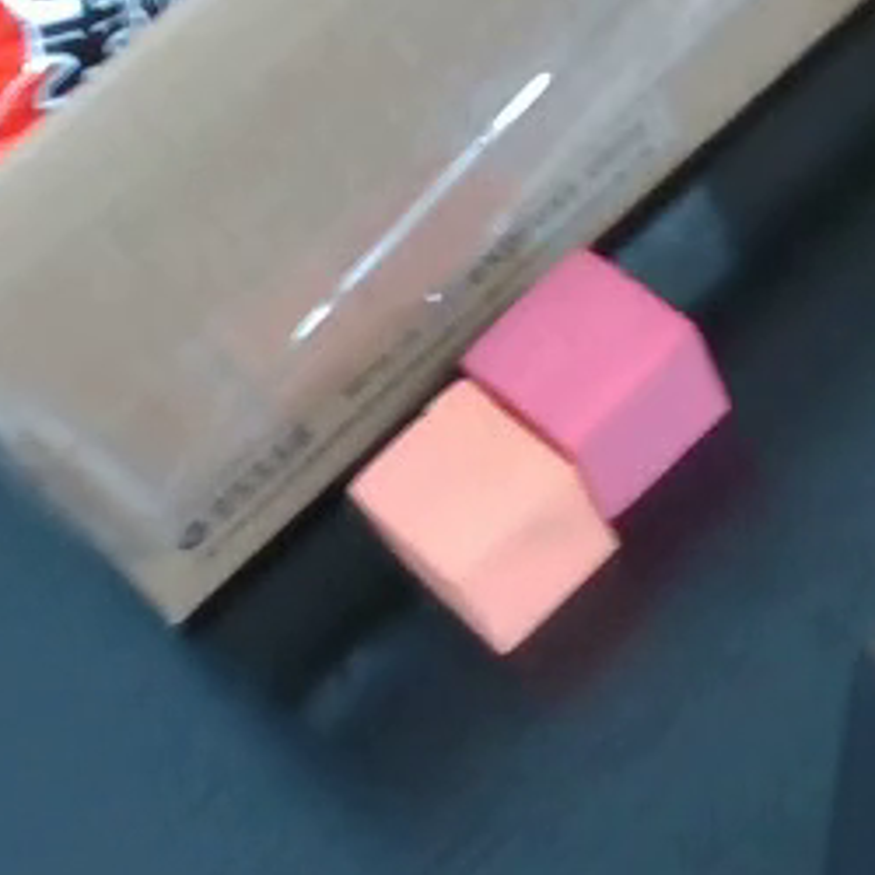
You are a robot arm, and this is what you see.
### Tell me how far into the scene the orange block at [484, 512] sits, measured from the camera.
About 17.7 in.

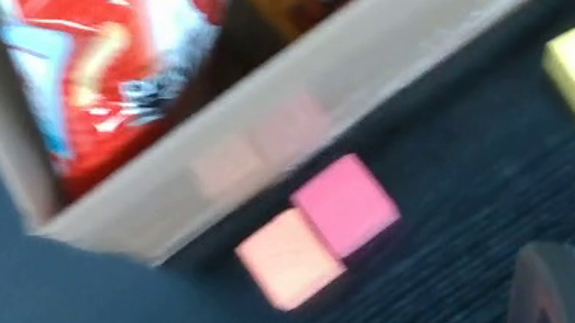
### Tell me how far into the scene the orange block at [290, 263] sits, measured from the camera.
About 18.5 in.

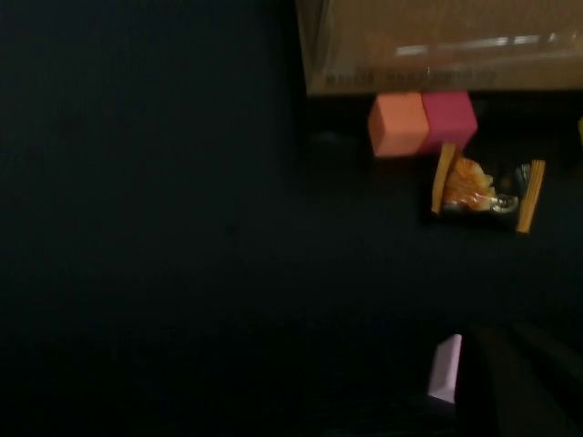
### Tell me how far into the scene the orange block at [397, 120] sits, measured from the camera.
About 16.7 in.

